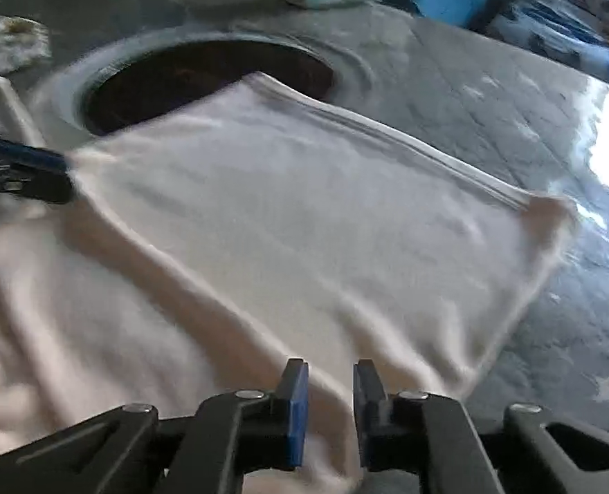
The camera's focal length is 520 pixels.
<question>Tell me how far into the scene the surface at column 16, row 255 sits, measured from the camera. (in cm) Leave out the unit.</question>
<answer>25.4</answer>
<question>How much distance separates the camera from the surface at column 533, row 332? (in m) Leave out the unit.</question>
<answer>0.239</answer>
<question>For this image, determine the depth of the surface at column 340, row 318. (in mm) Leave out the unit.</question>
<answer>237</answer>
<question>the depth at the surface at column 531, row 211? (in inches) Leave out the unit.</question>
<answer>11.7</answer>
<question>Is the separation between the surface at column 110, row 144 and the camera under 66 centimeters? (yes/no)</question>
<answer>yes</answer>
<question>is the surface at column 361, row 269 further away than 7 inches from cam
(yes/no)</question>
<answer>yes</answer>
